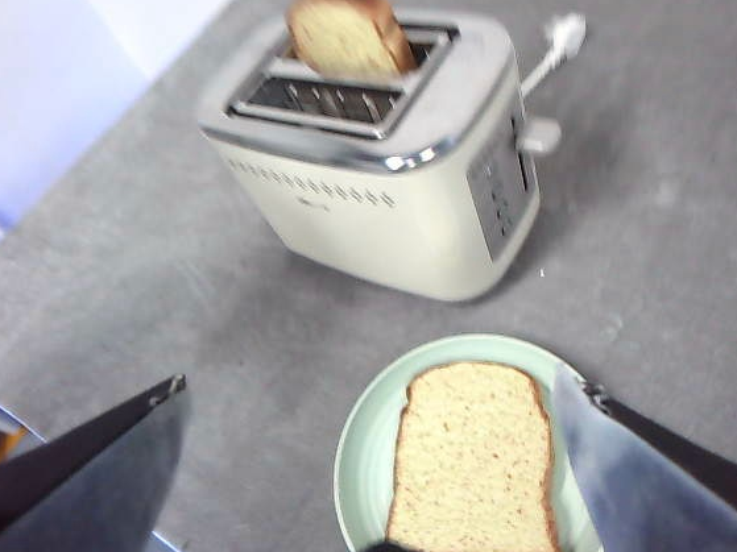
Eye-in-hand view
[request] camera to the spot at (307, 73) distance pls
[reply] Around 491 mm.
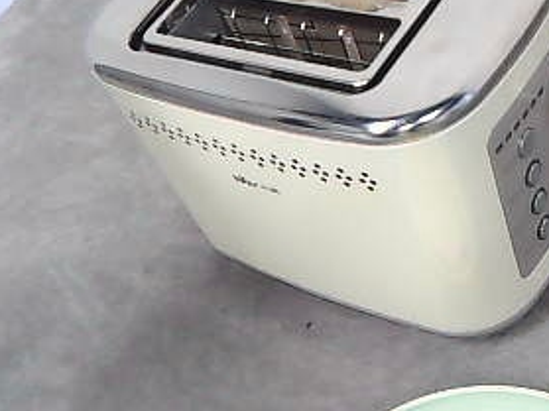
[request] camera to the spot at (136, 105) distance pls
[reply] Around 505 mm.
